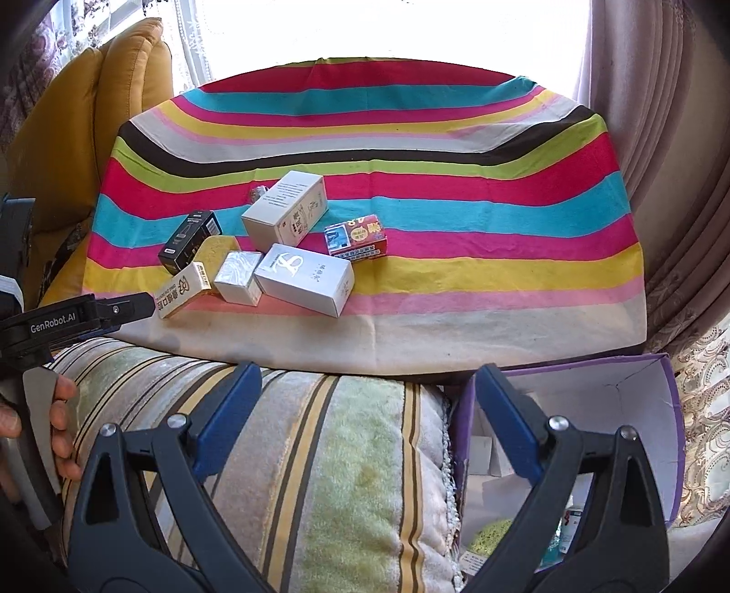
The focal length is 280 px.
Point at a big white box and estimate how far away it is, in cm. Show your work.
Position in the image: (313, 281)
Edges: (295, 304), (312, 252)
Span in the image = √((312 − 295)² + (304 − 252)²) = 55 px
True span ≈ 5.0 cm
Distance = focal length × true span ÷ span in the image = 280 × 5.0 ÷ 55 = 25.5 cm
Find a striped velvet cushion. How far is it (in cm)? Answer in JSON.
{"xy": [333, 489], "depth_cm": 11.5}
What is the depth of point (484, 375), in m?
0.100
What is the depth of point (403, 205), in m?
0.349
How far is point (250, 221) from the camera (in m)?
0.268
